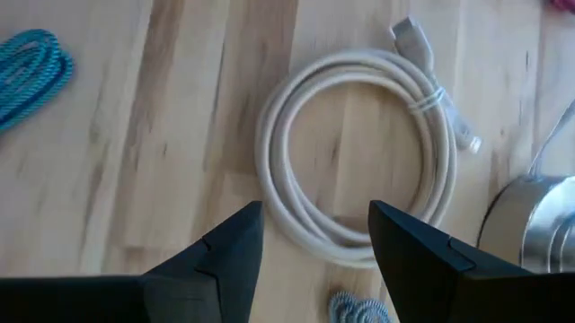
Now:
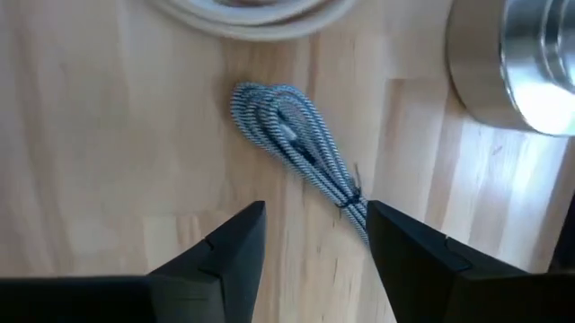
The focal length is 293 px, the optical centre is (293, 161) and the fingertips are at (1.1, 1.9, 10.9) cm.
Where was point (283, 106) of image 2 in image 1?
[366, 315]
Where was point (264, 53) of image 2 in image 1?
[352, 272]
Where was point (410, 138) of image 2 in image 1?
out of view
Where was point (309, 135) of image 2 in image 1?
out of view
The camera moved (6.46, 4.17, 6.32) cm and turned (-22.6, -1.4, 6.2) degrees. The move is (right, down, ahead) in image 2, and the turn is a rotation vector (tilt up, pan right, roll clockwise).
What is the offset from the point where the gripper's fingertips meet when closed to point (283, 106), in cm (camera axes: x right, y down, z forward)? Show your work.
Match in image 1: (366, 315)
Lens distortion: small
With the camera's turn undone = (366, 315) rotated by (22.6, 1.4, -6.2) degrees = (374, 180)
Parallax in x = 374 - 283 = 91 px
Pixels from centre = 374 - 293 = 81 px
Depth = (focal length × move right - pixels from centre × move ahead) / parallax = (293 × 6.46 - 81 × 6.32) / 91 = (1892.78 - 511.92) / 91 = 1380.86 / 91 = 15.2 cm
Right of the camera = (x - centre x) × depth / focal length = (283 - 293) × 15.2 / 293 = -0.5 cm
Down from the camera = (y - centre y) × depth / focal length = (106 - 161) × 15.2 / 293 = -2.9 cm
From the fingertips = (right, down, depth) - fingertips = (-0.5, -2.9, 15.2) - (1.1, 1.9, 10.9) = (-1.6, -4.8, 4.3) cm
Would the fingertips close on that exact spot? no
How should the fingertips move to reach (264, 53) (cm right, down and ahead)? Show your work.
Match in image 1: (352, 272)
Lens distortion: small
With the camera's turn undone = (352, 272) rotated by (22.6, 1.4, -6.2) degrees = (361, 145)
Parallax in x = 361 - 264 = 97 px
Pixels from centre = 361 - 293 = 68 px
Depth = (focal length × move right - pixels from centre × move ahead) / parallax = (293 × 6.46 - 68 × 6.32) / 97 = (1892.78 - 429.76) / 97 = 1463.02 / 97 = 15.1 cm
Right of the camera = (x - centre x) × depth / focal length = (264 - 293) × 15.1 / 293 = -1.5 cm
Down from the camera = (y - centre y) × depth / focal length = (53 - 161) × 15.1 / 293 = -5.6 cm
From the fingertips = (right, down, depth) - fingertips = (-1.5, -5.6, 15.1) - (1.1, 1.9, 10.9) = (-2.6, -7.5, 4.2) cm
Would the fingertips close on that exact spot? no
